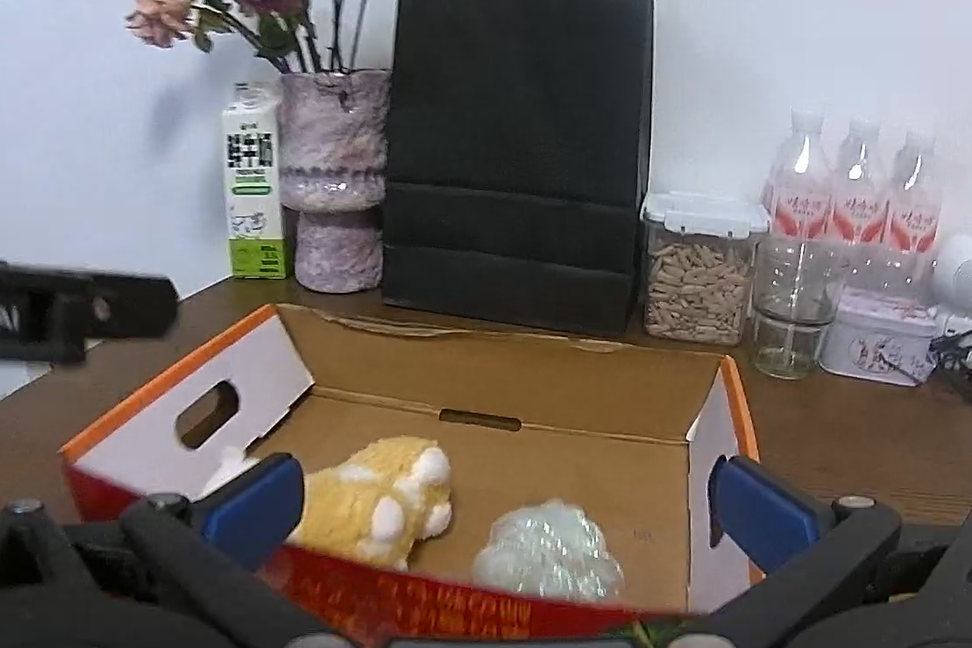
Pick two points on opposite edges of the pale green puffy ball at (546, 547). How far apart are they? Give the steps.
True size ~ 5.7 cm
Opposite edges: (487, 539), (614, 558)
Size in pixels = sqrt((614 - 487)**2 + (558 - 539)**2) = 128 px
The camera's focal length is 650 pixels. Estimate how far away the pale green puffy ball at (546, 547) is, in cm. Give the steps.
Distance = focal length * true size / size in pixels = 650 * 5.7 / 128 = 28.9 cm
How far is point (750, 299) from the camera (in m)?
0.594
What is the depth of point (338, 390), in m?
0.488
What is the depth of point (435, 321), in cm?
65.6
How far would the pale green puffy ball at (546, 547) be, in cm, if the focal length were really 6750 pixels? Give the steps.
Distance = focal length * true size / size in pixels = 6750 * 5.7 / 128 = 300.6 cm
